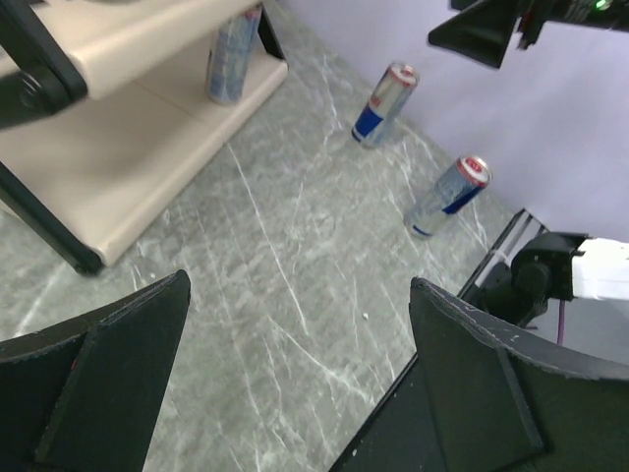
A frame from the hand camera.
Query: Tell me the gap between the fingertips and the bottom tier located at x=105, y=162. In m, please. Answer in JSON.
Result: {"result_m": 0.360}
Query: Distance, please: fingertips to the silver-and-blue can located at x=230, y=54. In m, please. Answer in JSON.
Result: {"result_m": 0.429}
